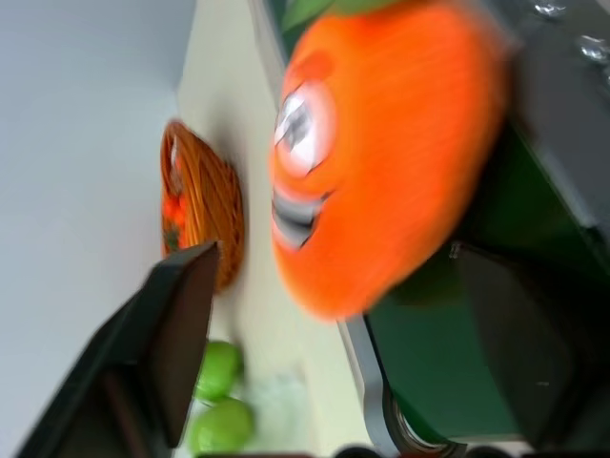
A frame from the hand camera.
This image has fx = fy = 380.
Q: I'd like the distance from the camera to the toy at pixel (382,161). Use meters. Round it.
A: approx. 0.09 m
Q: Give the depth of the point at (601,267) relative to the camera. Use meters. Round it.
A: approx. 0.08 m
Q: Estimate, in the real 3D scene, the distance from the point at (601,267) to the toy at pixel (382,161). Use meters. Round it.
A: approx. 0.05 m
Q: farther from camera: the point at (294,197) than the point at (390,30)?
A: yep
